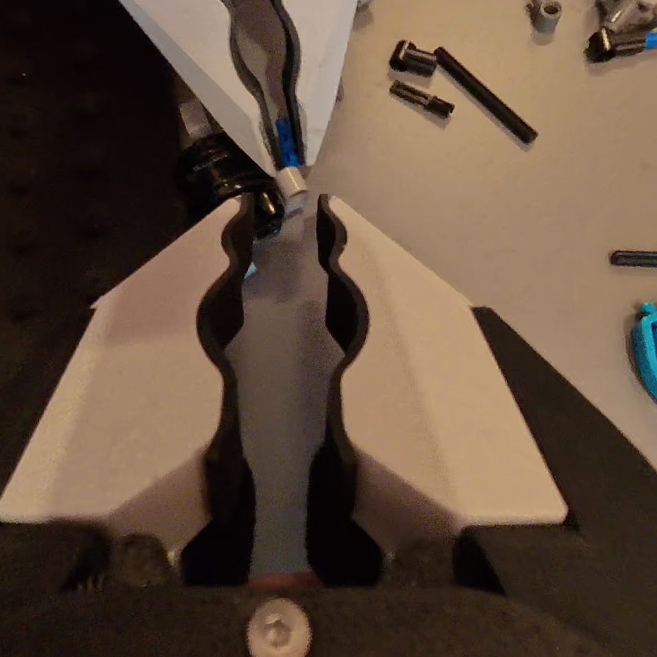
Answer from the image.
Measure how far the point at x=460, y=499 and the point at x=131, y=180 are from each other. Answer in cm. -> 14 centimeters.
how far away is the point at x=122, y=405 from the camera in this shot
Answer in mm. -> 76 millimeters.
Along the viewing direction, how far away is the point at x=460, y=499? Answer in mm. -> 70 millimeters.
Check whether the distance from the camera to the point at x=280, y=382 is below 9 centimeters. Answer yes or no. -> No.
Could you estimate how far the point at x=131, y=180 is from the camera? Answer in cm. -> 17 centimeters.
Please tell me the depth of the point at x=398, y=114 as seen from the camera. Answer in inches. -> 7 inches.
